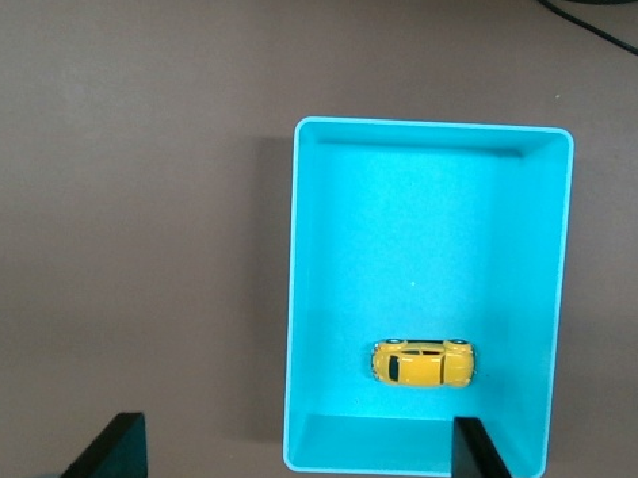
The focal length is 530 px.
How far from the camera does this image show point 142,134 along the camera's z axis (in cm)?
55.5

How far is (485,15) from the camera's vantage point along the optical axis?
0.526 metres

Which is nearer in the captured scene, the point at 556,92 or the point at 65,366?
the point at 556,92

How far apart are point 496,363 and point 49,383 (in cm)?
48.8

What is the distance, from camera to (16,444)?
59.2 centimetres

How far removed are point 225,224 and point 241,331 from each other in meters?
0.116

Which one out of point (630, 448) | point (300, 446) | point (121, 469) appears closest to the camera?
point (121, 469)

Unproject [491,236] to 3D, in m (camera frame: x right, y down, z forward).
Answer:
(0.181, -0.003, 0.544)

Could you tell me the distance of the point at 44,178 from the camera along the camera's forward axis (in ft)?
1.850

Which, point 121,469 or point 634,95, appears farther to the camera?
point 634,95

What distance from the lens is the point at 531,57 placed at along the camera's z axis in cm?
52.8

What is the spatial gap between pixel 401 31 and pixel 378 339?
322mm

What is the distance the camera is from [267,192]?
1.817ft

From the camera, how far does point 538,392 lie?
46.0cm

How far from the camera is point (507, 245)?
537 millimetres

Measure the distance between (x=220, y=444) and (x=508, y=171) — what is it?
16.86 inches

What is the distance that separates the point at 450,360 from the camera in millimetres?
537

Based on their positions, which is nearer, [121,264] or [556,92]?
[556,92]

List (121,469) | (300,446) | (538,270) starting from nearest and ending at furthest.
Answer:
(121,469)
(538,270)
(300,446)

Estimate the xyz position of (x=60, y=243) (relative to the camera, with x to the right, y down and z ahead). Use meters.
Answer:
(-0.277, 0.004, 0.569)

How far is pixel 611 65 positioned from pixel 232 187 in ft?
1.352

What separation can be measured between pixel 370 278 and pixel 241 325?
14.7 centimetres

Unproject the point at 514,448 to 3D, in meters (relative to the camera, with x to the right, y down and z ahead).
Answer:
(0.189, 0.203, 0.498)
